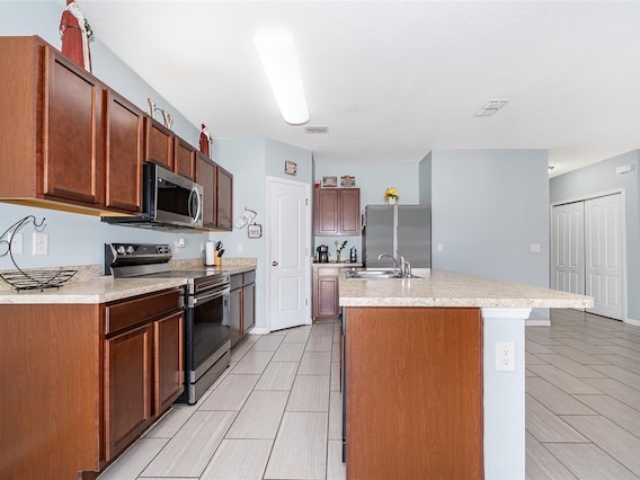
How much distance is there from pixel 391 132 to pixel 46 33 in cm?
346

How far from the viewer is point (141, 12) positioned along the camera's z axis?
2229 mm

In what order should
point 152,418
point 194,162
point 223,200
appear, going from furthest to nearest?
point 223,200 > point 194,162 > point 152,418

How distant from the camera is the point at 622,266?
542 centimetres

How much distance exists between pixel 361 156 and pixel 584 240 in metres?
4.17

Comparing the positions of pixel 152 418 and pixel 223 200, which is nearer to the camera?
pixel 152 418

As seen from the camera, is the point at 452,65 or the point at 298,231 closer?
the point at 452,65

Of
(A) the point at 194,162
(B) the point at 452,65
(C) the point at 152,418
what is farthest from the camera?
(A) the point at 194,162

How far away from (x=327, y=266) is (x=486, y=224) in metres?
2.40

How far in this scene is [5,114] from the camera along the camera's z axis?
1621mm

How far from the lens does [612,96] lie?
3411 millimetres

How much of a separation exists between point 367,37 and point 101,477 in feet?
9.80

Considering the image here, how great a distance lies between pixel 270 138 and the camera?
15.5 ft

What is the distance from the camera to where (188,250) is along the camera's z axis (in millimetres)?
4075

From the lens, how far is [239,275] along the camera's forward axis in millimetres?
3888

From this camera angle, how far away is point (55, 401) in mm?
1622

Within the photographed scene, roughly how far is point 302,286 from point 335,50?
10.8ft

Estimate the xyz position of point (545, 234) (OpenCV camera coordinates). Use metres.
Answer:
(3.26, -0.07, 5.20)

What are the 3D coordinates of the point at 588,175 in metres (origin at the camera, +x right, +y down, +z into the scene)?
(4.59, -1.11, 6.16)

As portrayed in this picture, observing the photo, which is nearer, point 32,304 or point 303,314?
point 32,304

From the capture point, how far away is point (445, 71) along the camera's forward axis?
2.94m

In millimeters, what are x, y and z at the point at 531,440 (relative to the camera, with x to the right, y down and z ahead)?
(1232, 1167, 2106)

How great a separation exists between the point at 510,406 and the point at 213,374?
2205 mm
